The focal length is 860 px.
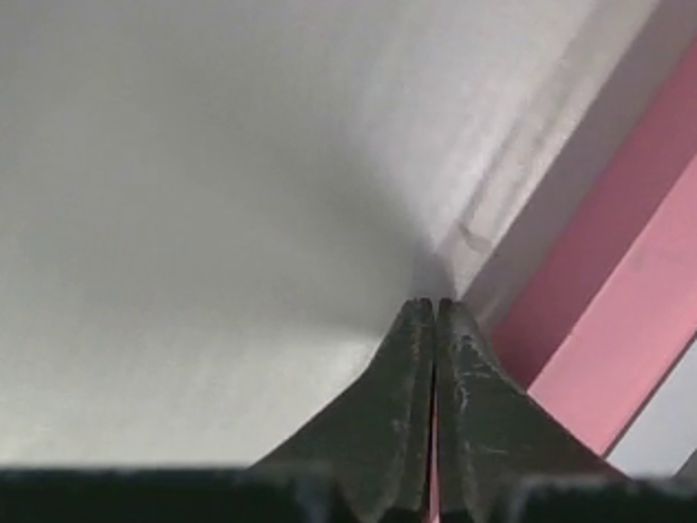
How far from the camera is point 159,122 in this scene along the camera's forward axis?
131 mm

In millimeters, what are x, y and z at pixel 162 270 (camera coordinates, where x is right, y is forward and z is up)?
(-29, 140, -1)

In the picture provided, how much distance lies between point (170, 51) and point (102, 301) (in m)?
0.041

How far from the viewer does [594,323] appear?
0.137m

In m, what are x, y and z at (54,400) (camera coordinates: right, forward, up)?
(-0.048, 0.148, -0.023)

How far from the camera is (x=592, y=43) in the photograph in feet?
0.427

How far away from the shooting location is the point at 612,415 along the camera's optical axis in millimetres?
147

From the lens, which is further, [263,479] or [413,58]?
[413,58]

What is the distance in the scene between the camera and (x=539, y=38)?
5.09 inches

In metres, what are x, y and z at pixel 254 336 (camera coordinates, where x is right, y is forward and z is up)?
(-0.015, 0.146, -0.012)

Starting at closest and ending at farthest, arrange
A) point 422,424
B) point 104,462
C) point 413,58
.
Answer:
point 422,424 → point 413,58 → point 104,462

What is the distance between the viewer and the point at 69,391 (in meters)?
0.148

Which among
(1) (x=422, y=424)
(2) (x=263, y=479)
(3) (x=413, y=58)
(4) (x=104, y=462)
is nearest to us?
(2) (x=263, y=479)

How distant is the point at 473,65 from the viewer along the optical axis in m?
0.130

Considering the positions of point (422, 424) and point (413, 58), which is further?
point (413, 58)

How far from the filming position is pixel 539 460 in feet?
0.270

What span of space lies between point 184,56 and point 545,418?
7.3cm

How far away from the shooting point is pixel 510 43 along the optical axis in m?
0.129

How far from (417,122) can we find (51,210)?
0.187 ft

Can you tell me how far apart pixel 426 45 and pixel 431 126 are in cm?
1.3

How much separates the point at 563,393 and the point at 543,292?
0.68 inches

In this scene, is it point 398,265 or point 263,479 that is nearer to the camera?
point 263,479
